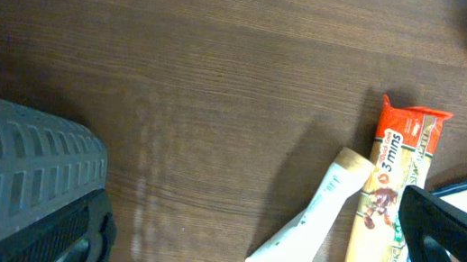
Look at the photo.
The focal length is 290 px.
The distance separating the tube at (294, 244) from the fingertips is 33 cm.
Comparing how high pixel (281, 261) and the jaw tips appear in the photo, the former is lower.
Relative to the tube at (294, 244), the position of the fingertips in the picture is higher.
